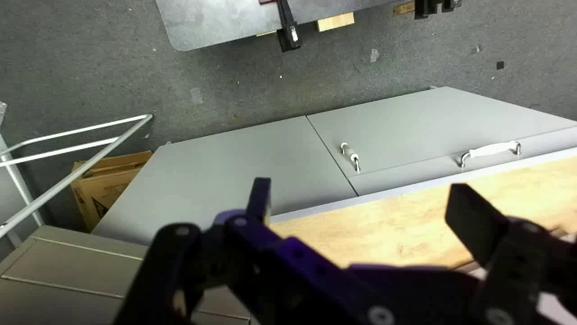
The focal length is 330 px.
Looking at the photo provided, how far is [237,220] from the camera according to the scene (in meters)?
0.115

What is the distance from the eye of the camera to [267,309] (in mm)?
100

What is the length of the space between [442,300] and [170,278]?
0.070 m

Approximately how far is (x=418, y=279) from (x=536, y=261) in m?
0.032

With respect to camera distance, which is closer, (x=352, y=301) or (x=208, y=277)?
(x=352, y=301)

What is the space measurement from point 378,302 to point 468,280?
0.036 metres

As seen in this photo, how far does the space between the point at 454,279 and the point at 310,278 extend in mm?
42

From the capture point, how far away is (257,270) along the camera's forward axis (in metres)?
0.100

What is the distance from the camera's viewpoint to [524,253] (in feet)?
0.308

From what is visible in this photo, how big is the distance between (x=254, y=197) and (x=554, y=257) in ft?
0.348

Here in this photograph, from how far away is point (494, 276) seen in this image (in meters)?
0.084

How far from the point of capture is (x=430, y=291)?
8.7 cm

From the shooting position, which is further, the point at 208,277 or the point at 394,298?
the point at 208,277

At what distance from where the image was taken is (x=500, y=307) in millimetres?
71

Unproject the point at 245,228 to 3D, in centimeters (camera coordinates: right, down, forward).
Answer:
(-1.5, 2.2, 11.2)

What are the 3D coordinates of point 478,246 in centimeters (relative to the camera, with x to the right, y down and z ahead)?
(7.5, 3.3, 13.3)

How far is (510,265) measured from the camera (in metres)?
0.088

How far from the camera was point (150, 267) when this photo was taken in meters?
0.091

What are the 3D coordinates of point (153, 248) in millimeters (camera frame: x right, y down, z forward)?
(-41, 26, 99)

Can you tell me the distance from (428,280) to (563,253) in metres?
0.057
